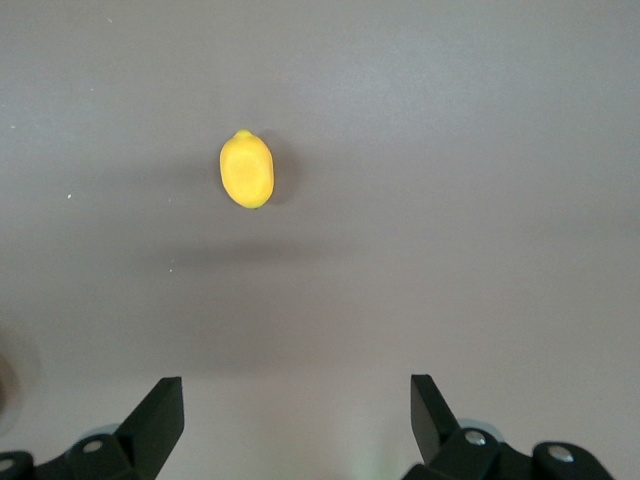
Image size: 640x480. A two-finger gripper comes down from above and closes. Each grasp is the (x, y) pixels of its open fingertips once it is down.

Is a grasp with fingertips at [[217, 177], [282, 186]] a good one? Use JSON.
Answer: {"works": true}

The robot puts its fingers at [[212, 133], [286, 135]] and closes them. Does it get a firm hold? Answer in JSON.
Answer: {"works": false, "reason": "slips"}

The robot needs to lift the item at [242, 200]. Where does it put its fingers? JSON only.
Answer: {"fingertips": [[217, 169], [283, 169]]}

